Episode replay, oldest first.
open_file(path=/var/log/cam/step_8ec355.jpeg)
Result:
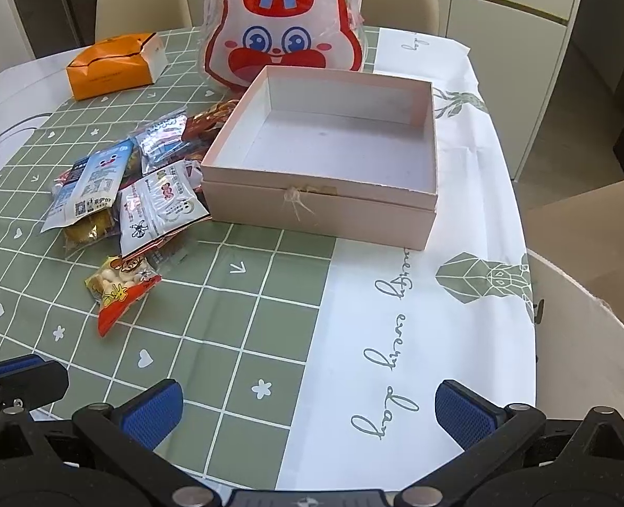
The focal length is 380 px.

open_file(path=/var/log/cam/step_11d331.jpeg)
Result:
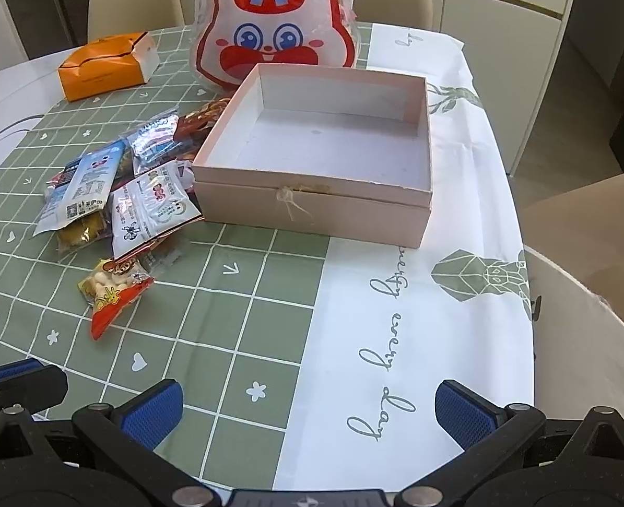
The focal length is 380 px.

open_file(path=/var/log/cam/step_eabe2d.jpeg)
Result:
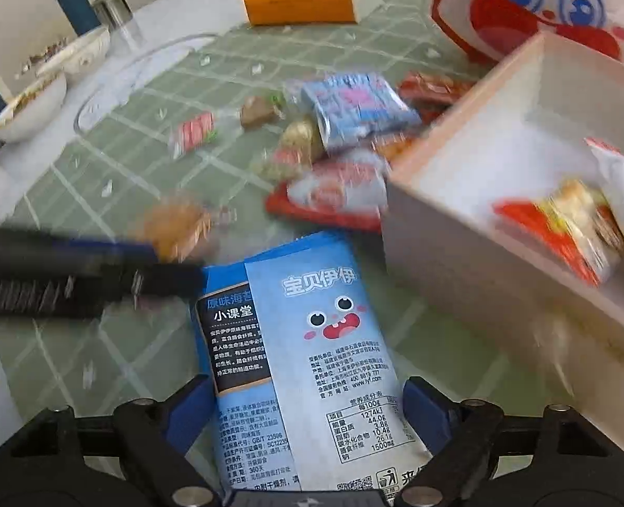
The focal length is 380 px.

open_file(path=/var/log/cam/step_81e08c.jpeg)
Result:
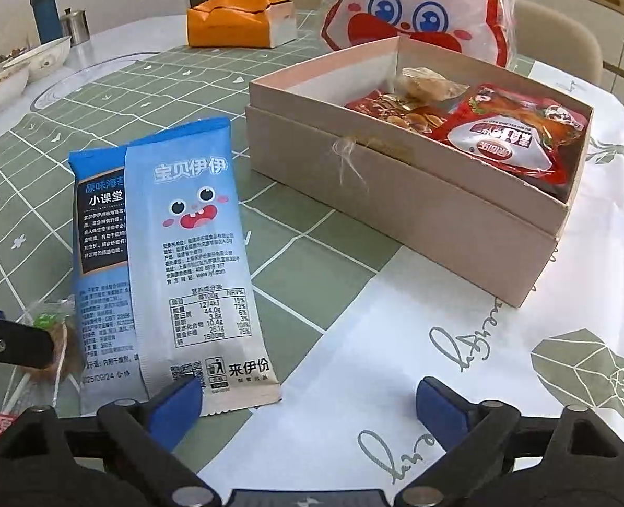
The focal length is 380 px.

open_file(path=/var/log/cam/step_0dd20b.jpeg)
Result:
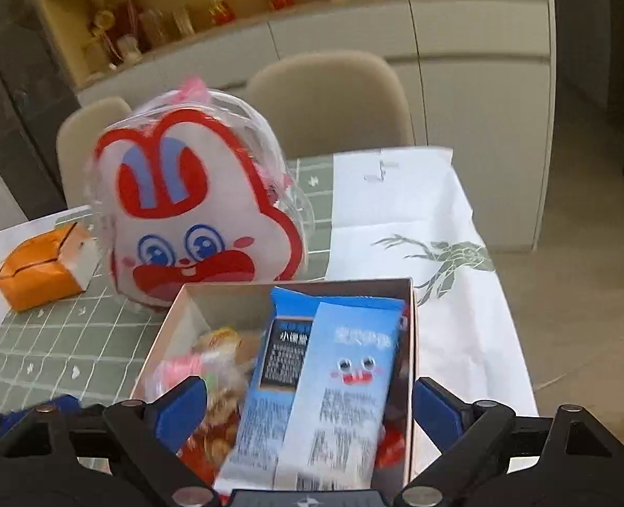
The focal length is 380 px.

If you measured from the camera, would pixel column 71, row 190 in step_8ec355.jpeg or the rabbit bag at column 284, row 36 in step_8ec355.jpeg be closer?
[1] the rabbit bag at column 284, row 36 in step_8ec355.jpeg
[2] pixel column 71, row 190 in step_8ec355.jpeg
2
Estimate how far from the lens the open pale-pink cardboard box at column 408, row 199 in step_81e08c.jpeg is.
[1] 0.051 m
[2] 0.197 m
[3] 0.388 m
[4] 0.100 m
2
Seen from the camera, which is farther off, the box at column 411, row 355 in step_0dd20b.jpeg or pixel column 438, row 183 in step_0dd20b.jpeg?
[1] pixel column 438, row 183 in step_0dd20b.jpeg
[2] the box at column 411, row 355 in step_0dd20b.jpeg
1
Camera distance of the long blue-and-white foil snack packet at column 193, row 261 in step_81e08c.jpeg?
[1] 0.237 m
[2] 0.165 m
2
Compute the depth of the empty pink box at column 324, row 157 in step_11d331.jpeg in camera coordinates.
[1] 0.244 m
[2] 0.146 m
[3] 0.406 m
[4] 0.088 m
3
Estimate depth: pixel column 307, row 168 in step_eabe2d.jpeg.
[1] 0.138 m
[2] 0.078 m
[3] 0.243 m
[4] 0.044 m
3
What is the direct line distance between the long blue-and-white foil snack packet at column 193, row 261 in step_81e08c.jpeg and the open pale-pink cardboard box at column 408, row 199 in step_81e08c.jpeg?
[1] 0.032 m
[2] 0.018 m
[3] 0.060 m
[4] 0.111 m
4
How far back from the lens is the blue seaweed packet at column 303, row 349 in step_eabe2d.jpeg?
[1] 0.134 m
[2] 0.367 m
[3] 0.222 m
1
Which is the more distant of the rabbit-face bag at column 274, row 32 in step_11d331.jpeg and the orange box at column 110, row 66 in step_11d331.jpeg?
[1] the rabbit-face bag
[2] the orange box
2
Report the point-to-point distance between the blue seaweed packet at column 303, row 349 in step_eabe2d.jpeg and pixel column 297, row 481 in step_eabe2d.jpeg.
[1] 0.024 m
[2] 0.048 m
2
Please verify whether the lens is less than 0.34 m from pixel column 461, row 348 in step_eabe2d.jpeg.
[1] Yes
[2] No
1
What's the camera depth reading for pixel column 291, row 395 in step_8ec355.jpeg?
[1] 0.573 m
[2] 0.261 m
2
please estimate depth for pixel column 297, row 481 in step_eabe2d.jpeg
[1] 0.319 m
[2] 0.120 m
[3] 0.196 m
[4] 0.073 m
2
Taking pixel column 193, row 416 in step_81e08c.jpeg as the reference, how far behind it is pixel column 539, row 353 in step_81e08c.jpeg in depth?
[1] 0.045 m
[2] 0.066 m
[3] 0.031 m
1
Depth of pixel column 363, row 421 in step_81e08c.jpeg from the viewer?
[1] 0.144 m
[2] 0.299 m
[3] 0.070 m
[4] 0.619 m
1
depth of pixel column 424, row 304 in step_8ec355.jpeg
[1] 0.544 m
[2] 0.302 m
2
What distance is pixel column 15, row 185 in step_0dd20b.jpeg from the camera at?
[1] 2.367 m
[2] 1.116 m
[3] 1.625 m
3
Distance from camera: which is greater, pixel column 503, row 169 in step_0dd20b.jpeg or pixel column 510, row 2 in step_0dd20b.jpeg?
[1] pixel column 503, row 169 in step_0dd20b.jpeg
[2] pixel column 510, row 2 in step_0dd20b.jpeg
1
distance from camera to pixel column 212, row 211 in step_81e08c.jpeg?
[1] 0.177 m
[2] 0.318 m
1
